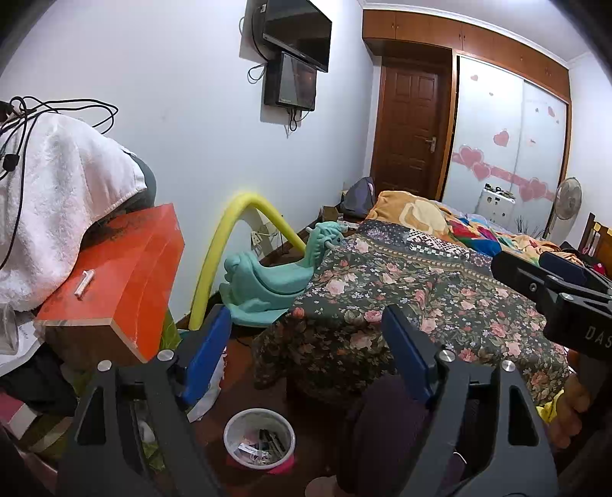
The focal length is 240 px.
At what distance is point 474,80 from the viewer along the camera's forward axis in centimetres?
145.7

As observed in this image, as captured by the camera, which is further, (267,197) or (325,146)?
(325,146)

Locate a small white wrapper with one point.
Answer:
(84, 284)

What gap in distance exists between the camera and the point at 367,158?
2.984m

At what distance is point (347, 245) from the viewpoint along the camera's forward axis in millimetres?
761

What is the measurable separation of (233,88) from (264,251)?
93.4cm

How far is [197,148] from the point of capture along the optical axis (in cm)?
77.0

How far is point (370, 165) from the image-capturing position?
301.7 centimetres

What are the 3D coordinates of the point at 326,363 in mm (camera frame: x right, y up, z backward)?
(47, -269, -490)

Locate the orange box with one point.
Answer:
[114,275]

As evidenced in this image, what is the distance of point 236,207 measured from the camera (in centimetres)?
102.1

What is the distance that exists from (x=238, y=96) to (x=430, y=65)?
279.0cm

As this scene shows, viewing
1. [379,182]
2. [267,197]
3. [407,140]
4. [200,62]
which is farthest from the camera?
[379,182]

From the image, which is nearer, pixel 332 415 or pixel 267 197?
pixel 332 415

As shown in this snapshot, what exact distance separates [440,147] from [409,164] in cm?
50.2

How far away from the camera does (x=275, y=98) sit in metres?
0.958

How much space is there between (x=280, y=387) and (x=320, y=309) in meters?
0.510

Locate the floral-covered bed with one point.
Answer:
(420, 298)

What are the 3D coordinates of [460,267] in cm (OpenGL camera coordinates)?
(53.5, -7.4, -68.5)

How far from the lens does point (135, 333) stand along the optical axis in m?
0.179

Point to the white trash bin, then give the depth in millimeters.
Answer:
[259,439], 555 millimeters
